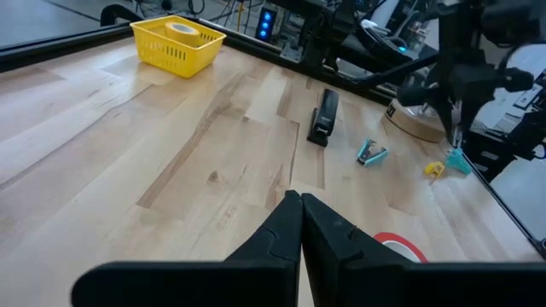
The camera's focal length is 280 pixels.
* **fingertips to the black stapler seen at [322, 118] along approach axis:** 13.2 in
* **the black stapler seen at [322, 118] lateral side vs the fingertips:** right
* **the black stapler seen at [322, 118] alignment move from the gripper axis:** right by 2.5 in, down by 1.5 in
